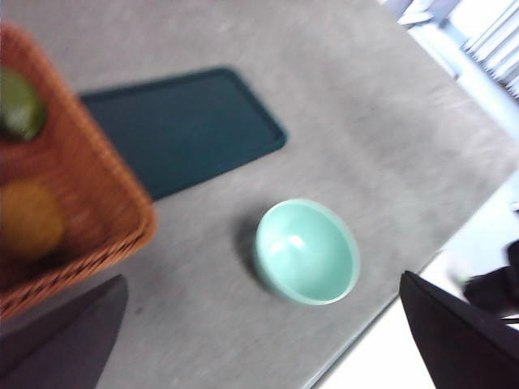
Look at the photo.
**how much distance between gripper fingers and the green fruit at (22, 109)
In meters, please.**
0.334 meters

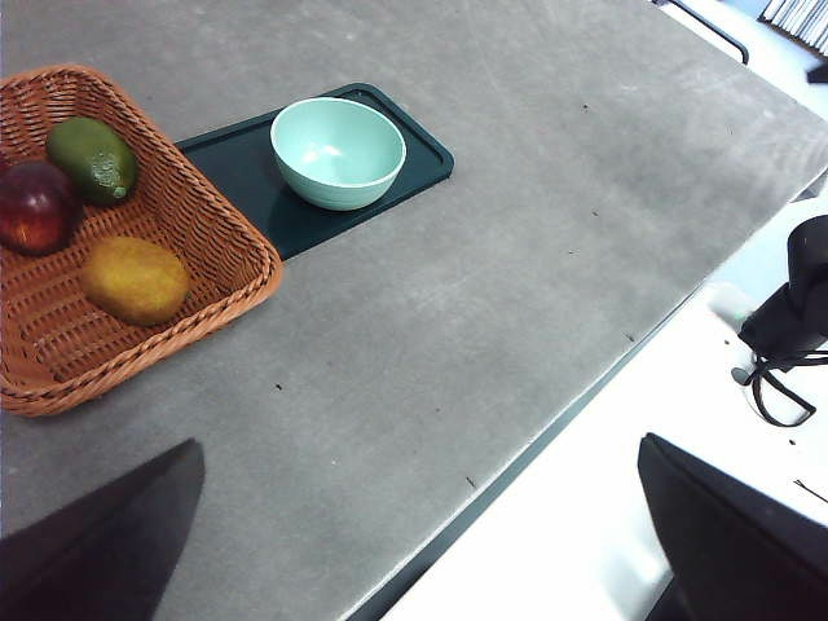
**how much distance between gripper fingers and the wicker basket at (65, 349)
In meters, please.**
0.382 meters

